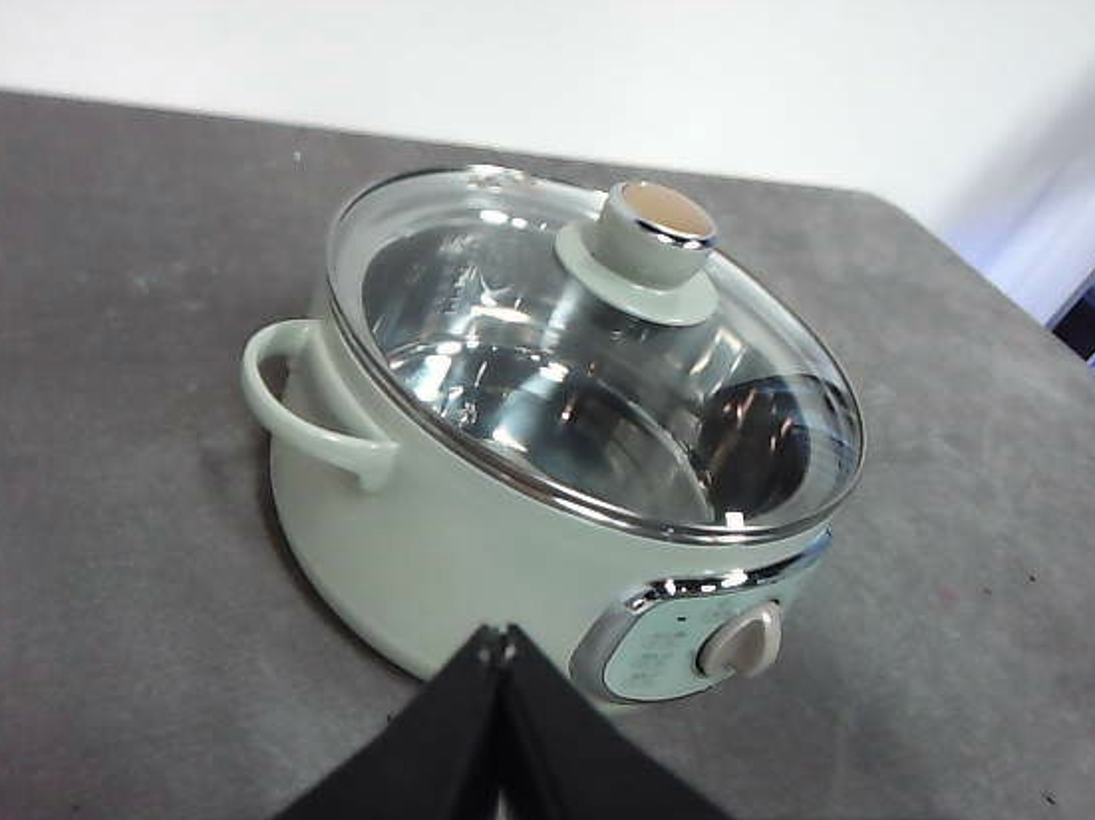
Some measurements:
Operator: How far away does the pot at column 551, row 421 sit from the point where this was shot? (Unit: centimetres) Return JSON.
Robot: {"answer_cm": 47}
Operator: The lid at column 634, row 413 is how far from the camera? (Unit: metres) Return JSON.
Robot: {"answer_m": 0.47}
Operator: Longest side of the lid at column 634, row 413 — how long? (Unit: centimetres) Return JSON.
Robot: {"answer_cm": 23}
